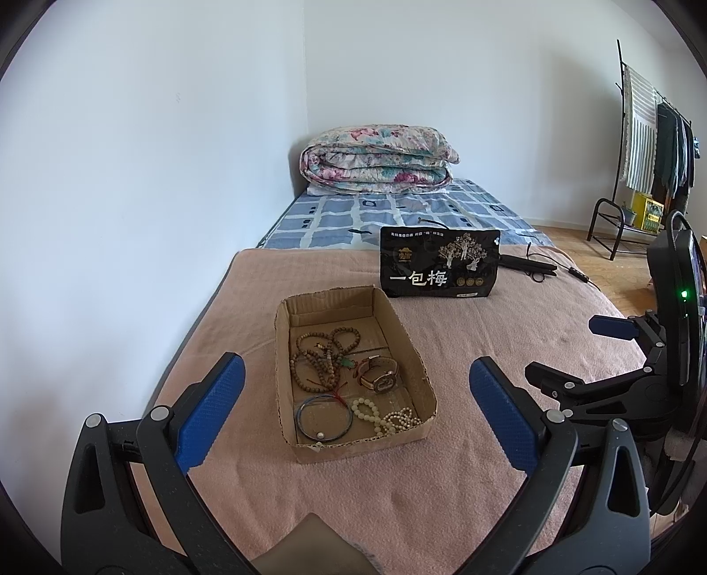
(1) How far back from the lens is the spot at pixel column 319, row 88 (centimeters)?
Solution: about 135.9 centimeters
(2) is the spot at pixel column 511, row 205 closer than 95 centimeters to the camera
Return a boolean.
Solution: false
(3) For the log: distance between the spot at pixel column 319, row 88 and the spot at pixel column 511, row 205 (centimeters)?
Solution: about 154.0 centimeters
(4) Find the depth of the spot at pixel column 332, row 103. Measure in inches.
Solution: about 55.7 inches
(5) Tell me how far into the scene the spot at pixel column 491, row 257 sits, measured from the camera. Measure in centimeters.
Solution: about 48.7 centimeters
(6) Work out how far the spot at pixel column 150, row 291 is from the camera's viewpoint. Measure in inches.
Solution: about 14.1 inches
